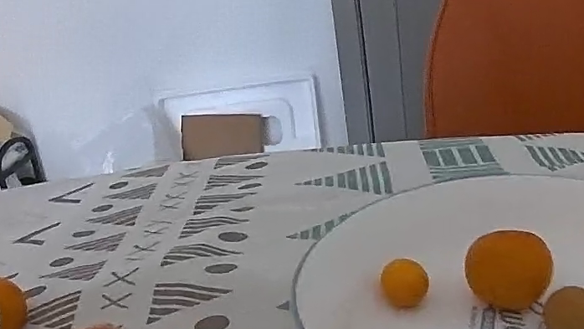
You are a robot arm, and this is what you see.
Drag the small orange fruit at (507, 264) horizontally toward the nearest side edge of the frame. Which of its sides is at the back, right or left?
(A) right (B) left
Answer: B
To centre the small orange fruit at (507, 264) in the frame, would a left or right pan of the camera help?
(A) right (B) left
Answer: A
